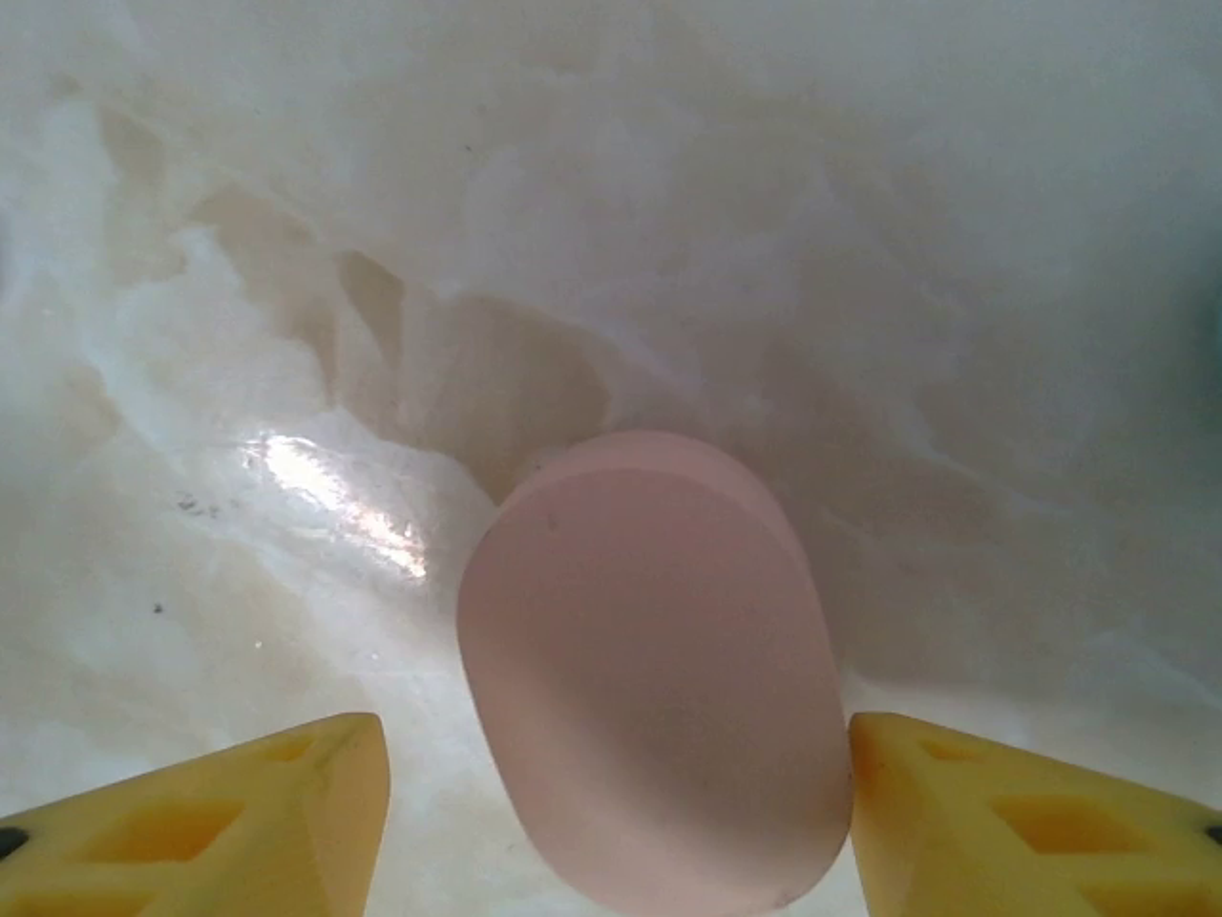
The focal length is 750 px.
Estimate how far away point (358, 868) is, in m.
0.09
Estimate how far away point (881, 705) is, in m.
0.10
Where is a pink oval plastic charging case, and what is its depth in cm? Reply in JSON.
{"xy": [642, 635], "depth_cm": 8.0}
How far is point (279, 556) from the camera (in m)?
0.11
